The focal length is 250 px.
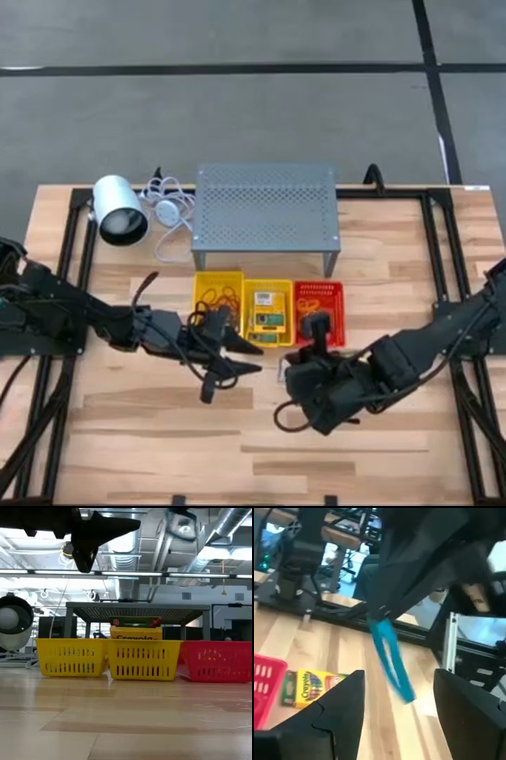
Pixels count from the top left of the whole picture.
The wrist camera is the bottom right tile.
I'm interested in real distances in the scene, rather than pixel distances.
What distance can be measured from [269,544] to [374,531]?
889 millimetres

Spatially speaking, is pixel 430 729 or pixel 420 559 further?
pixel 430 729

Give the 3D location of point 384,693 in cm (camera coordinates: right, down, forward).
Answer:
(0.7, 10.0, 41.7)

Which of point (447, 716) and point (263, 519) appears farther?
point (263, 519)

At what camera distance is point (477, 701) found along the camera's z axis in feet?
0.242

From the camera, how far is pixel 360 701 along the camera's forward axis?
8.6 cm

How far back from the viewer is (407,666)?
52.0cm

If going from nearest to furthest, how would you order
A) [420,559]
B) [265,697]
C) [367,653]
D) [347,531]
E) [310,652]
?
[420,559] → [265,697] → [310,652] → [367,653] → [347,531]

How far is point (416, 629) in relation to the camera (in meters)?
0.651

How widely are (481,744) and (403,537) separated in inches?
5.35

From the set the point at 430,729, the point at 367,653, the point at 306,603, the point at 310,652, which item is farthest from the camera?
the point at 306,603

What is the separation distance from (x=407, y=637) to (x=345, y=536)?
4.530ft

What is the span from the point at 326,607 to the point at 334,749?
55.0 cm

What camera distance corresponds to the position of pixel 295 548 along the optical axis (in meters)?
0.455

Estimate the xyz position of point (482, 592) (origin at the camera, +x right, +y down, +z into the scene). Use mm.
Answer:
(82, -33, 198)

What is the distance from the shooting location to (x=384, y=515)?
0.539 feet

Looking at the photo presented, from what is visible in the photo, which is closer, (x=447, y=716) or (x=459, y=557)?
(x=447, y=716)

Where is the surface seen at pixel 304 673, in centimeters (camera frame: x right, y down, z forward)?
(-11.5, 6.0, 37.8)

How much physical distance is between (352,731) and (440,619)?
0.538 metres

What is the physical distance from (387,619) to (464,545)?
0.071 meters

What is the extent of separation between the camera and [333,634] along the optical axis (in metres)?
0.530

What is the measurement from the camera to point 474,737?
0.072 metres

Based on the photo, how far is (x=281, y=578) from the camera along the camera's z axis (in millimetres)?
509
